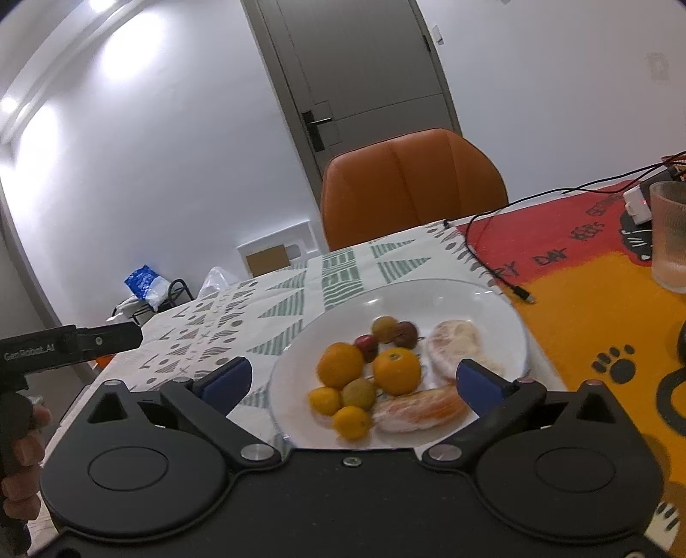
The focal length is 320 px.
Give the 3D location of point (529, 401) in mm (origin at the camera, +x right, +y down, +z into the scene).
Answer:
(47, 32, 73)

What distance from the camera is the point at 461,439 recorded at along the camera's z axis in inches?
2.38

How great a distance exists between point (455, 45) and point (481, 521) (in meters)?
1.633

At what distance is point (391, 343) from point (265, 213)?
63.52 inches

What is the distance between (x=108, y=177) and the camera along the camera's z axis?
1557 millimetres

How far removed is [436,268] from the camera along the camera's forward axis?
409mm

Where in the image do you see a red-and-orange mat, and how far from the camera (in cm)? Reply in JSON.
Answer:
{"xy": [592, 309], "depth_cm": 24.7}

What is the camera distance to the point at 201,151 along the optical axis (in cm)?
156.5

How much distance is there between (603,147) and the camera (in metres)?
0.580

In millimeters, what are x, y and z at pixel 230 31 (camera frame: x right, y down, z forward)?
(-680, -1396, 1269)

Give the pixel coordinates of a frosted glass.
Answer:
(671, 236)

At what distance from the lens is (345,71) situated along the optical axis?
1.421 meters

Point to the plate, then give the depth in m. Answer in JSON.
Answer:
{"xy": [493, 309], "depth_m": 0.250}

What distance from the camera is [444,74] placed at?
1.415 m

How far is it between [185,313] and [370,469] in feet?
2.040

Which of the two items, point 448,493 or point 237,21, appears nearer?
point 448,493

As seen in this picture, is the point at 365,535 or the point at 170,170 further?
the point at 170,170

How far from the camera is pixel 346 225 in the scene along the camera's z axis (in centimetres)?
74.8

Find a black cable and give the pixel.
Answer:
[525,294]

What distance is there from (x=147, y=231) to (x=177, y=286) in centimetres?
41.5

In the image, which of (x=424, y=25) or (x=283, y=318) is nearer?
(x=283, y=318)
